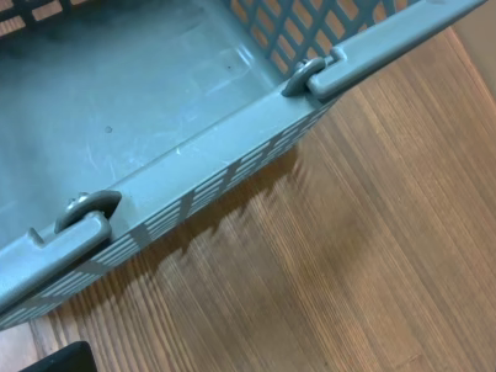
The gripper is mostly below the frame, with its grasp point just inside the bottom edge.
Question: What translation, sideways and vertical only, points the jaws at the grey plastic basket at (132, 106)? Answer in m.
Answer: 0.164 meters left and 0.003 meters up

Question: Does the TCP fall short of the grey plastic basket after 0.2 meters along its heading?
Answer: Yes

